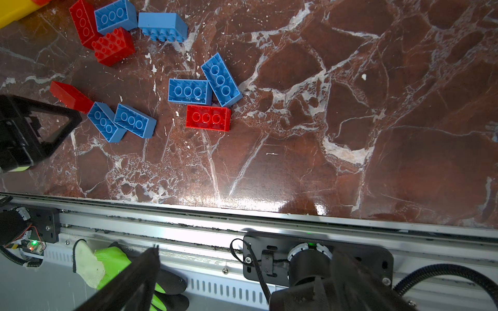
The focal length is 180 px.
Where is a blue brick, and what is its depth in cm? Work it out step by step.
Location: (220, 79)
Endpoints: (209, 59), (233, 103)
Size in the image = √((233 − 209)² + (103 − 59)²) = 50 px
Actual size ≈ 7.0 cm
Depth = focal length × actual size / size in the image = 180 × 7.0 / 50 = 25.2 cm
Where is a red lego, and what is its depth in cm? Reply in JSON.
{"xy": [205, 117], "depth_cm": 26.2}
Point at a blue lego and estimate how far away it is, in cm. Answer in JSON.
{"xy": [116, 15], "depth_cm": 28.0}
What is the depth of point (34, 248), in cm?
39.9
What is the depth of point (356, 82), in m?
0.23
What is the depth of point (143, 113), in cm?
29.4
